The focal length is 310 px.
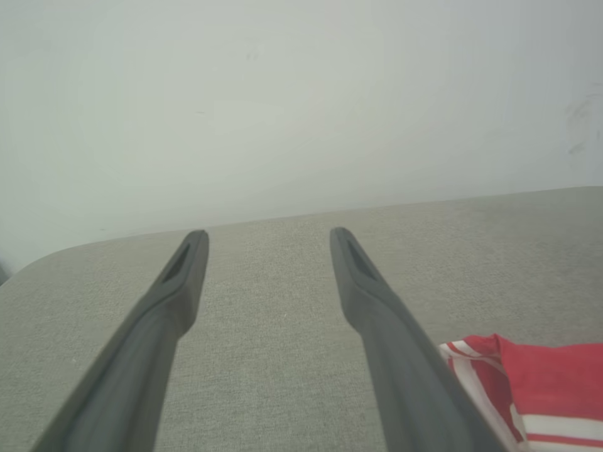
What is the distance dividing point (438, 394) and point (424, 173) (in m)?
0.729

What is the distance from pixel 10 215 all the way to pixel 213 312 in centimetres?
66.3

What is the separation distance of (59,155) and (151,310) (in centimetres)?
71.6

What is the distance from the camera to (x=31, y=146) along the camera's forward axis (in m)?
0.576

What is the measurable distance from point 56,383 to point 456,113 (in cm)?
78.4

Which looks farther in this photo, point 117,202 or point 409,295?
point 117,202

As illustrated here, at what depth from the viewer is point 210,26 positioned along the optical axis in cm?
52.8

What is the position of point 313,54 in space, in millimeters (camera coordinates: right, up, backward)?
(23, 329, -574)

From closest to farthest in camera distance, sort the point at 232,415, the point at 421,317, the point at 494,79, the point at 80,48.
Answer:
1. the point at 232,415
2. the point at 421,317
3. the point at 80,48
4. the point at 494,79

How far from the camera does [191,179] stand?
65.3cm

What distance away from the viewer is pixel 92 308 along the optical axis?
0.326 m

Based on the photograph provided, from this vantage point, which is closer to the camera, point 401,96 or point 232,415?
point 232,415

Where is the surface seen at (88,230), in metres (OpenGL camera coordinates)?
(-0.491, -0.009, -0.677)

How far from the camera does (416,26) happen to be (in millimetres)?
577

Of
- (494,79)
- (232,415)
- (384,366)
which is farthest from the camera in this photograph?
(494,79)

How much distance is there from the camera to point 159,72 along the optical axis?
0.550m

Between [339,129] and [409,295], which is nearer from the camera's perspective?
[409,295]

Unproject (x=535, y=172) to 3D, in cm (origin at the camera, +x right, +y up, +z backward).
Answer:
(57.3, 13.1, -76.6)

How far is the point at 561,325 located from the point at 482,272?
3.32 inches

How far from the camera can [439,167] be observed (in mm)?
719

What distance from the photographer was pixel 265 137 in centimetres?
63.2

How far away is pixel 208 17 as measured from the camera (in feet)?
1.712

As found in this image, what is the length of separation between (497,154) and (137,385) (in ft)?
2.792
